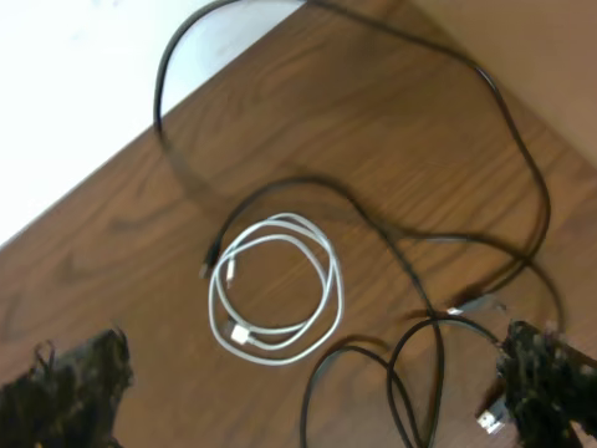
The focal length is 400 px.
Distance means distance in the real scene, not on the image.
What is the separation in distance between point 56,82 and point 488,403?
44.5cm

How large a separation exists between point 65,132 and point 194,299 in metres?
0.206

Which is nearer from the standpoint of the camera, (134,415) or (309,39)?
(134,415)

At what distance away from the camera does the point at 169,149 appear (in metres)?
0.438

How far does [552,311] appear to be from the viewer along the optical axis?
0.314 metres

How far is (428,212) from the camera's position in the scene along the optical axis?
0.356m

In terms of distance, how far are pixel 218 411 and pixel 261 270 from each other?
0.430 ft

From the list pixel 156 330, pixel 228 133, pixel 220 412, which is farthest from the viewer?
pixel 228 133

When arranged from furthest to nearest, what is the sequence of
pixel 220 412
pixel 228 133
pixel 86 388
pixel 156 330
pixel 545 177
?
pixel 228 133 > pixel 156 330 > pixel 220 412 > pixel 545 177 > pixel 86 388

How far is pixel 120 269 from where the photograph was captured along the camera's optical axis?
42.0 centimetres

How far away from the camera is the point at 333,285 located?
0.362m

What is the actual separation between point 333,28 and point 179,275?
0.987 ft

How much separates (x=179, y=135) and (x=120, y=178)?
3.25 inches

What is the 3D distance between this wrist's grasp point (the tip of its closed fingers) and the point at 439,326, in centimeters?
26.9

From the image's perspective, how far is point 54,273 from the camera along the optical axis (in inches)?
17.28

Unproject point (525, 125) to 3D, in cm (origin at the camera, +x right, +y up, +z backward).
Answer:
(20.1, 8.7, -35.1)

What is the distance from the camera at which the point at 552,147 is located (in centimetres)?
34.2

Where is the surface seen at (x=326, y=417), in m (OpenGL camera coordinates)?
(0.024, -0.163, -0.339)

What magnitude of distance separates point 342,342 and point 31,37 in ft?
1.141

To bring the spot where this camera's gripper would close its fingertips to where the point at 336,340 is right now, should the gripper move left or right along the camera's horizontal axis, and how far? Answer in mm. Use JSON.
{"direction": "right", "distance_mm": 32}

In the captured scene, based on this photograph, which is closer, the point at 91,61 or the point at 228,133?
the point at 91,61

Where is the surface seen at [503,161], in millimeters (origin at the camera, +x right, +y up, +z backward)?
(179, 55, -350)

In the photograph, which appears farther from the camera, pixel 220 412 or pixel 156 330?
pixel 156 330

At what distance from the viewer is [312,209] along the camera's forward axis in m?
0.383

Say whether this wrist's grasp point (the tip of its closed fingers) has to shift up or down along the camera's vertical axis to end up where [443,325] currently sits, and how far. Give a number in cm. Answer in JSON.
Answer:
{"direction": "down", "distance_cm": 4.9}

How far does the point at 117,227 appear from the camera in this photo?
43.2 centimetres

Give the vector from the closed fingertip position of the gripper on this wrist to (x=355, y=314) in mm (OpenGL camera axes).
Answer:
(49, -44, -257)
